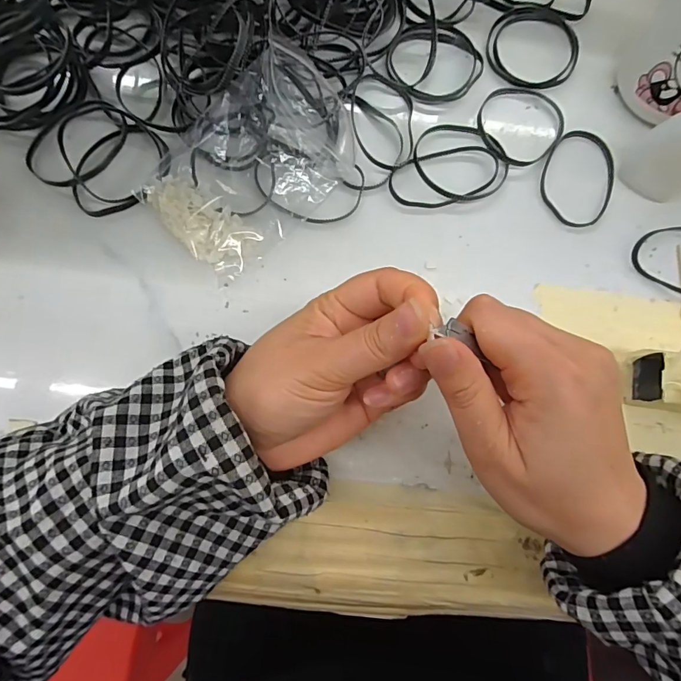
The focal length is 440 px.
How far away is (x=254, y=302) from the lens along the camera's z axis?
0.278m

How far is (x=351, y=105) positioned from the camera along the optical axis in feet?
0.958

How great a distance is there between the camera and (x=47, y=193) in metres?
0.284

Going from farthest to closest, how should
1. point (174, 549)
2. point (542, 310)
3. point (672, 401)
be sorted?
point (542, 310) > point (672, 401) > point (174, 549)

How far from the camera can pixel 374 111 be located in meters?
0.297

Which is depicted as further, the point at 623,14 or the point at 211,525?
the point at 623,14

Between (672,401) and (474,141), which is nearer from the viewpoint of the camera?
(672,401)

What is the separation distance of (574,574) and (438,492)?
7.8 centimetres

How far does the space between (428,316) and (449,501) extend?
14.3 cm

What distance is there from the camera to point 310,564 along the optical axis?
0.248 metres

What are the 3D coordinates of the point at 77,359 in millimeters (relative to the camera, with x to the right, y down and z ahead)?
(-162, 12, 273)

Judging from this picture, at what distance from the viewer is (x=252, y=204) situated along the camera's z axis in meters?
0.280

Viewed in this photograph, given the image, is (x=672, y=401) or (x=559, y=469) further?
(x=672, y=401)

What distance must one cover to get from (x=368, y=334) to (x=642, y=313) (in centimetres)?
21.2

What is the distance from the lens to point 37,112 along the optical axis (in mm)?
282

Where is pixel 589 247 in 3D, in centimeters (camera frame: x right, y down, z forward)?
(16.7, -6.3, 28.9)

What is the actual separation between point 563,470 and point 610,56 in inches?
12.01

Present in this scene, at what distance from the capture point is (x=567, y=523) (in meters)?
0.175

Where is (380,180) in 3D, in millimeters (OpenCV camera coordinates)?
(27, -107, 290)

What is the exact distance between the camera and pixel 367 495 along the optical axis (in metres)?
0.255

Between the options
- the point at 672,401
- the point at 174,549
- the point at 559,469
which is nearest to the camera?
the point at 559,469

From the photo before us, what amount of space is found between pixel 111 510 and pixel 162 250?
16.0 centimetres

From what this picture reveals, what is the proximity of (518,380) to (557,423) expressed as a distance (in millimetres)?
21
